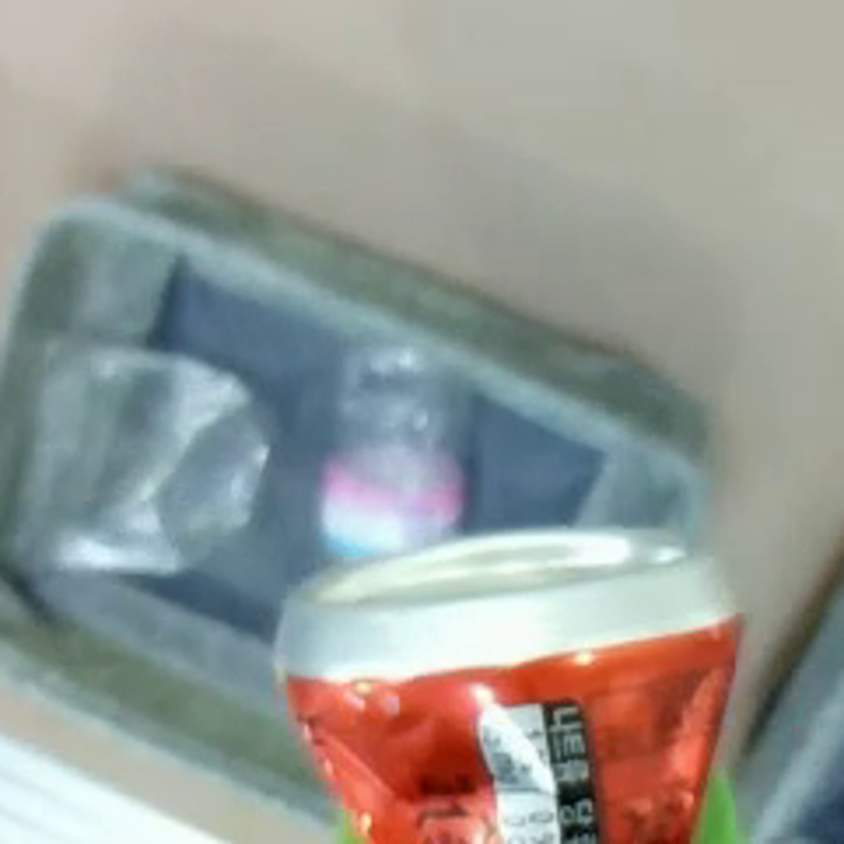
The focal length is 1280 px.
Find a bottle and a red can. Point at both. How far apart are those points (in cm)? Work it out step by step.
Bottle: pixel (390, 499), depth ≈ 51.6 cm
Red can: pixel (506, 695), depth ≈ 11.0 cm
Offset across the image ≈ 5.2 cm
Depth offset = 51.6 - 11.0 = 40.6 cm
Distance = √(offset across the image² + depth offset²) = √(5.2² + 40.6²) = 40.9 cm
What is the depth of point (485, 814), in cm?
11.3
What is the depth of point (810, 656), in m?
0.54
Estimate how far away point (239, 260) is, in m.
0.47
